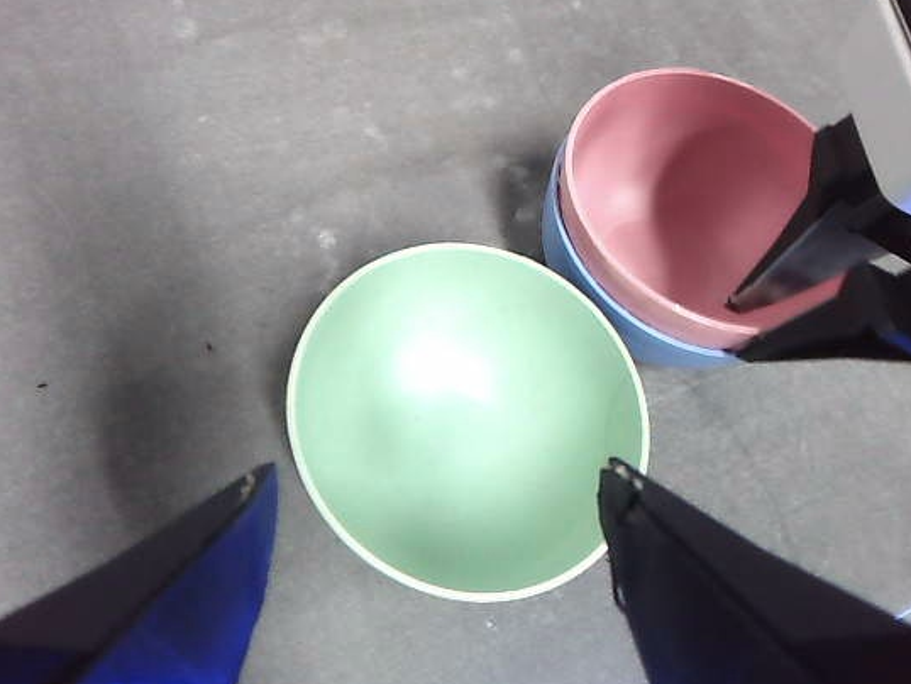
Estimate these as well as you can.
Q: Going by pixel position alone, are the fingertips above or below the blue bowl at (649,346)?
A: In the image, the fingertips are below the blue bowl at (649,346).
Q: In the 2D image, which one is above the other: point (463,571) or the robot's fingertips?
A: The robot's fingertips appear above point (463,571) in the 2D image.
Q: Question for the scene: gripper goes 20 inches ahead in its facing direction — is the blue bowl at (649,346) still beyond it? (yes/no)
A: No.
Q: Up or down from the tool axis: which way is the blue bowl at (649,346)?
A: To aim directly at the blue bowl at (649,346), the end effector must shift, in its own frame, down.
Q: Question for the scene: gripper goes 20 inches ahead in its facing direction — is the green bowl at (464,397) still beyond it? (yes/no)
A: No.
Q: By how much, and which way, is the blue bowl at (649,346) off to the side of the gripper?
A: Something like 96 millimeters right.
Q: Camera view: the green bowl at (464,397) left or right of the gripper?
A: The green bowl at (464,397)? right.
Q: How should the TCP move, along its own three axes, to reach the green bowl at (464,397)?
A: Move the gripper 11 millimeters right, 91 millimeters down and 227 millimeters forward.
